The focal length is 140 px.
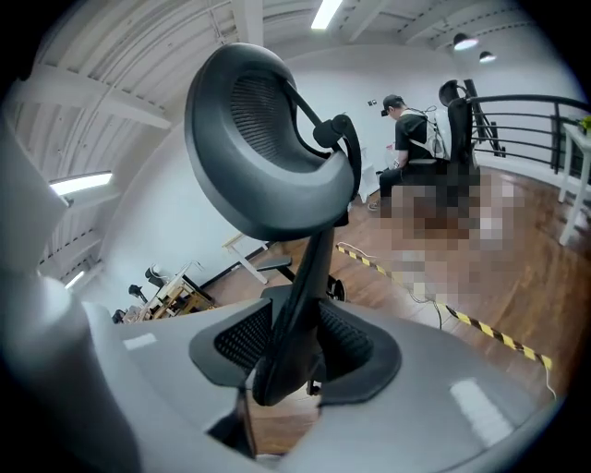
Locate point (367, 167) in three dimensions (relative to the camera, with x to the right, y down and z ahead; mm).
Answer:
(1046, -935, 1824)

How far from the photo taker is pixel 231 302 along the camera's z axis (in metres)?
1.741

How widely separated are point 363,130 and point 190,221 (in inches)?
130.88

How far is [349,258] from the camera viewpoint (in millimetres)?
1321

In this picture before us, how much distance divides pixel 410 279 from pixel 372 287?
295 mm

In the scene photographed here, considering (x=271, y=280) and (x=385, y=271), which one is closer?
(x=385, y=271)

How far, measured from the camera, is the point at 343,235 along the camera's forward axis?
5.410 feet

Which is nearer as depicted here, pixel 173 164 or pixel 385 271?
pixel 385 271

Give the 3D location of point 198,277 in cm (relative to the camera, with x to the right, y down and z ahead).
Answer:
(-202.2, 96.2, 245.4)

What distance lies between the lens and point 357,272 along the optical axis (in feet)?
3.742

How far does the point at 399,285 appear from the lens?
2.796 feet

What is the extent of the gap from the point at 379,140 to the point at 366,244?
2048 millimetres

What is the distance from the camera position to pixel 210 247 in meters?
2.283

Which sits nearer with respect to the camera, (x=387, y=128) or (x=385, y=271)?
(x=385, y=271)

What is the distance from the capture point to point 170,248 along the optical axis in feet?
6.969

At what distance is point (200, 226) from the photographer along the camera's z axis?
212.1cm

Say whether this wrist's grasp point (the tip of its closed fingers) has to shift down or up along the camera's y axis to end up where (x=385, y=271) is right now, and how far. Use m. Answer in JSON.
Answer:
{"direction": "down", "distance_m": 0.273}

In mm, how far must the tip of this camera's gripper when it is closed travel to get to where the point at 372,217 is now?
1794

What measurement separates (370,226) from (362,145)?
1.188m

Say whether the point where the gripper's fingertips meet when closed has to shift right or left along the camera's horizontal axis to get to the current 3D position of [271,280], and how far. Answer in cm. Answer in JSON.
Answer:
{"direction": "left", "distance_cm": 31.5}

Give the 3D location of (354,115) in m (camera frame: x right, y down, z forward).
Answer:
(0.963, -1.911, 1.824)

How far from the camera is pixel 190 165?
1.742 m

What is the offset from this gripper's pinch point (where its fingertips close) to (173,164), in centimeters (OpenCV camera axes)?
(-194.0, -110.2, 155.0)

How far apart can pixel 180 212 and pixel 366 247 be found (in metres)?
2.780

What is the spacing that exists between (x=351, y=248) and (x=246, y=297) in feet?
4.777
